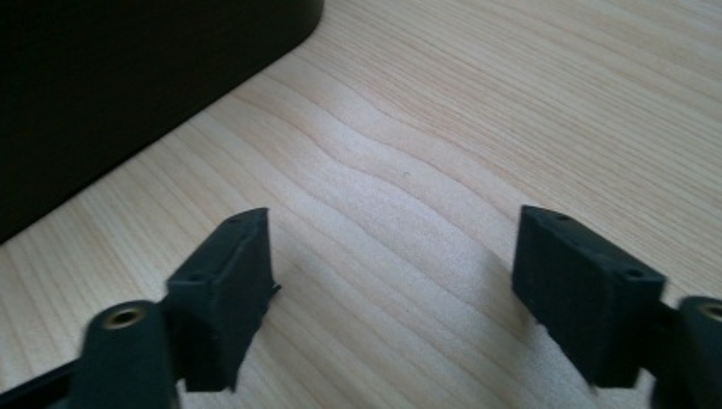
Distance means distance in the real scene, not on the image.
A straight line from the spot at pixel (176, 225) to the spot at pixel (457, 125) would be 0.101 m long.
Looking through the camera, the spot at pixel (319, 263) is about 0.108 m away.
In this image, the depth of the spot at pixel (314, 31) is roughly 0.161 m.
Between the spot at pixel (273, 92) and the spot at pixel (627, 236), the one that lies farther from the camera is the spot at pixel (273, 92).
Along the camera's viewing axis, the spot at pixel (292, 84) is 0.145 m out.
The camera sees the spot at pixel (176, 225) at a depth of 0.114 m.
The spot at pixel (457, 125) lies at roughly 0.134 m from the camera.
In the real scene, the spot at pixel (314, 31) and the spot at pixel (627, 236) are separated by 0.142 m, point to point.
